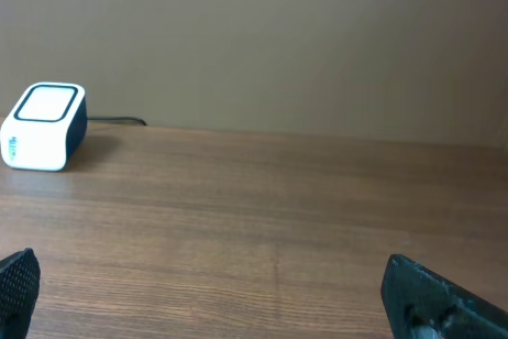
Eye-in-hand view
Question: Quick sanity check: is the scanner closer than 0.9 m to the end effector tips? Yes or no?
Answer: yes

